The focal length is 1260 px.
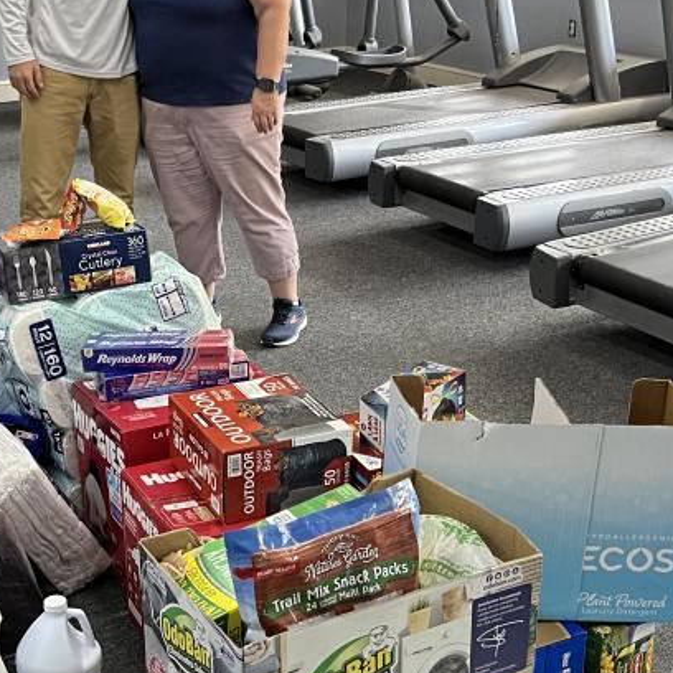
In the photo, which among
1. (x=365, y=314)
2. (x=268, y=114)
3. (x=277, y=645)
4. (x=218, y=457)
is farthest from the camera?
(x=365, y=314)

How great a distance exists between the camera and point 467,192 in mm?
4925

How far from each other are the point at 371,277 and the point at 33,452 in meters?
2.03

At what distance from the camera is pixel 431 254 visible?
5057mm

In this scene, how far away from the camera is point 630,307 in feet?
13.0

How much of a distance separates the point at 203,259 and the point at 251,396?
147 cm

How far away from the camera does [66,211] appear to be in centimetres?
334

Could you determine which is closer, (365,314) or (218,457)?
(218,457)

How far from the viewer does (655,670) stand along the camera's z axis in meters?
2.48

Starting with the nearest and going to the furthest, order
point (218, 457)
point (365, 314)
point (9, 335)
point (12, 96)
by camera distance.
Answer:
point (218, 457), point (9, 335), point (365, 314), point (12, 96)

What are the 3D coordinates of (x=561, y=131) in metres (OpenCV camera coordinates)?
(1.05, -0.96, 6.05)

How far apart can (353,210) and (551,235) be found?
1.14m

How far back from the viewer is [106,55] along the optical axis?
374 cm

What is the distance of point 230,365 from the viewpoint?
286cm

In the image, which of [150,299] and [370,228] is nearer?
[150,299]

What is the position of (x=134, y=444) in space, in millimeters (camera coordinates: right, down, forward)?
(-417, 223, 2567)

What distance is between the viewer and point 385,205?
531 centimetres

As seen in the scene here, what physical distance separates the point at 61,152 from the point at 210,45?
0.58 metres

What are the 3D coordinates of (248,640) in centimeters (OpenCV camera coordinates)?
(-11, 36, 149)

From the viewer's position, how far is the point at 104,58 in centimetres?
374

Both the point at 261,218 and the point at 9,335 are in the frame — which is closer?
the point at 9,335

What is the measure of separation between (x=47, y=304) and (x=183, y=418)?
866mm

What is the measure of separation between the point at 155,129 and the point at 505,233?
4.95 ft
